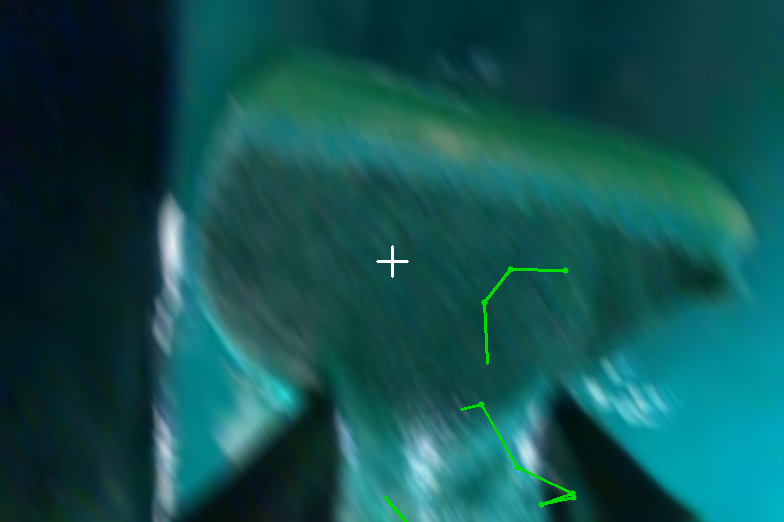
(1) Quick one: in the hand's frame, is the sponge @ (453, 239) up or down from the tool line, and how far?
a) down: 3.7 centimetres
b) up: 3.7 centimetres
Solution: b) up: 3.7 centimetres
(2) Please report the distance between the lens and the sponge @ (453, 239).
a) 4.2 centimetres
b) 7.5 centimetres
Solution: b) 7.5 centimetres
